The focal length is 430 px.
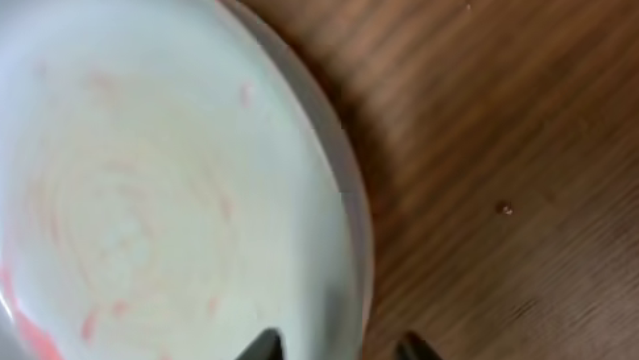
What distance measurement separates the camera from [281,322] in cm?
15.5

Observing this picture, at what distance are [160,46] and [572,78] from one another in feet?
0.428

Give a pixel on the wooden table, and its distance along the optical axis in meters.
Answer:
(552, 118), 0.125 meters

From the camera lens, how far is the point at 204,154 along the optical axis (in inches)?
6.07

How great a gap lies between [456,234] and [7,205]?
0.176 m

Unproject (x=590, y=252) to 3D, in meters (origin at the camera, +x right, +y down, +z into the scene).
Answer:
(0.085, 0.023, 0.129)

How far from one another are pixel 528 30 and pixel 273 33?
7.7 cm

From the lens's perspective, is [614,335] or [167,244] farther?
[167,244]

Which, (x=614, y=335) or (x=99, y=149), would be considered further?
(x=99, y=149)

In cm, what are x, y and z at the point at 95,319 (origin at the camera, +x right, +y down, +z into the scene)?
(-9.2, 5.8, 17.8)

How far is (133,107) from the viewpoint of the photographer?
15.7 centimetres

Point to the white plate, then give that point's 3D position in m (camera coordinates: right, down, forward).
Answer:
(117, 211), at (-0.078, 0.012, 0.168)

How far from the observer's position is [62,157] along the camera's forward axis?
0.551ft

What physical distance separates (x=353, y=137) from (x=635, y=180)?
0.086m

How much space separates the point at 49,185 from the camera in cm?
17.2

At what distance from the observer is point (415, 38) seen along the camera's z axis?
0.131 meters

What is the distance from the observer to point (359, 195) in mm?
139

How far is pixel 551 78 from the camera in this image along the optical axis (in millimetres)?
123
